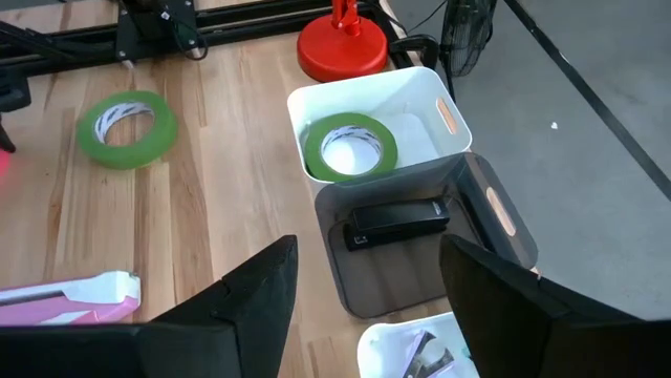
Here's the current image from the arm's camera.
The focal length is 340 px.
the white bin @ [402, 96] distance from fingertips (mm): 404
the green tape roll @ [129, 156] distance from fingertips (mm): 445
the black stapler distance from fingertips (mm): 264
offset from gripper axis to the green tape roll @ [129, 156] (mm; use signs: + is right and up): (-290, -60)
